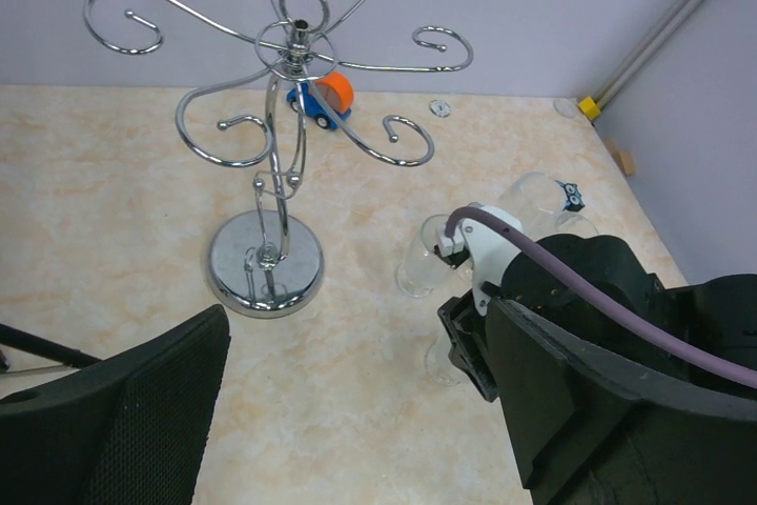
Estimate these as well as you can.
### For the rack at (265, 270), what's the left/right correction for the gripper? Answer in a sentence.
Relative to the jaws, the side-to-side position of the rack is 12.0 cm to the left.

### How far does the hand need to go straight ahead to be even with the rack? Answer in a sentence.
Only counting the approach direction, the rack is forward of the fingertip plane by 25.9 cm.

